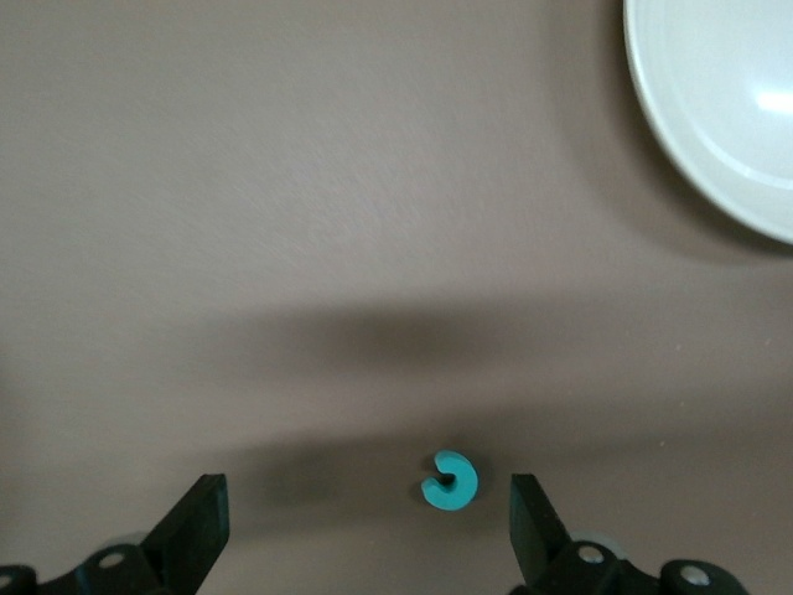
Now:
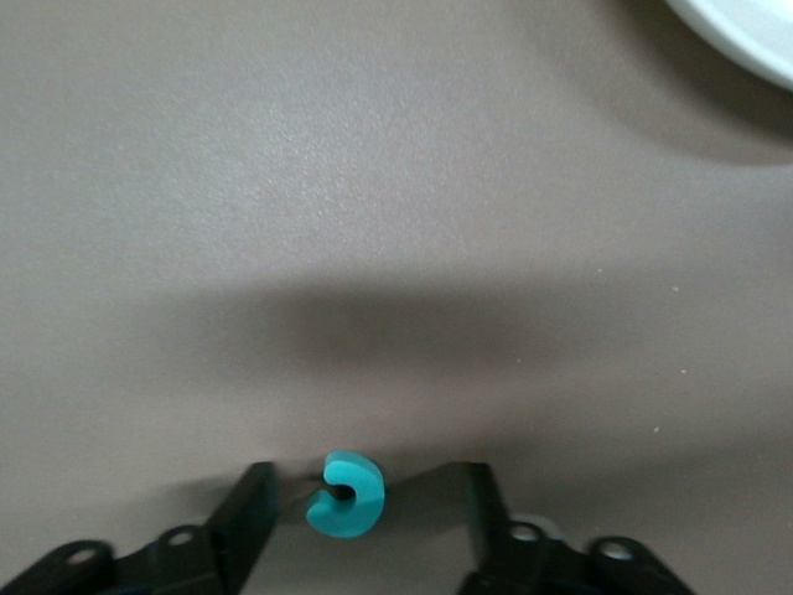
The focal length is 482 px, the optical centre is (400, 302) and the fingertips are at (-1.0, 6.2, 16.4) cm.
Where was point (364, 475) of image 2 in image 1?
[462, 467]
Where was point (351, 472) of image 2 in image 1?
[454, 465]
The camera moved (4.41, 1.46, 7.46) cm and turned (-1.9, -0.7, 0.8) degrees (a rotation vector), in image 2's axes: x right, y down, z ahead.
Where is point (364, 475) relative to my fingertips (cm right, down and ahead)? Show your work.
Same point in image 1: (462, 467)
Lens distortion: small
Corrected for the turn = (462, 467) rotated by (1.9, 0.7, -0.8) degrees = (469, 449)
Parallax in x = 469 − 364 = 105 px
Pixels from centre = 469 − 400 = 69 px
Depth = (focal length × move right − pixels from centre × move ahead) ÷ parallax = (482 × 4.41 − 69 × 7.46) ÷ 105 = (2125.62 − 514.74) ÷ 105 = 1610.88 ÷ 105 = 15.3 cm
Right of the camera = (x − centre x) × depth ÷ focal length = (364 − 400) × 15.3 ÷ 482 = -1.1 cm
Down from the camera = (y − centre y) × depth ÷ focal length = (475 − 302) × 15.3 ÷ 482 = 5.5 cm
Offset = (right, down, depth) − fingertips = (-1.1, 5.5, 15.3) − (-1.0, 6.2, 16.4) = (-0.1, -0.7, -1.1) cm
Would the fingertips close on that exact spot? yes
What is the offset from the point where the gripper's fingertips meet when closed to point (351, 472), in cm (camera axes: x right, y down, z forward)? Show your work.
Same point in image 1: (454, 465)
Lens distortion: small
Corrected for the turn = (454, 465) rotated by (1.9, 0.7, -0.8) degrees = (462, 447)
Parallax in x = 462 − 351 = 111 px
Pixels from centre = 462 − 400 = 62 px
Depth = (focal length × move right − pixels from centre × move ahead) ÷ parallax = (482 × 4.41 − 62 × 7.46) ÷ 111 = (2125.62 − 462.52) ÷ 111 = 1663.1 ÷ 111 = 15.0 cm
Right of the camera = (x − centre x) × depth ÷ focal length = (351 − 400) × 15.0 ÷ 482 = -1.5 cm
Down from the camera = (y − centre y) × depth ÷ focal length = (472 − 302) × 15.0 ÷ 482 = 5.3 cm
Offset = (right, down, depth) − fingertips = (-1.5, 5.3, 15.0) − (-1.0, 6.2, 16.4) = (-0.5, -0.9, -1.4) cm
Would the fingertips close on that exact spot? maybe
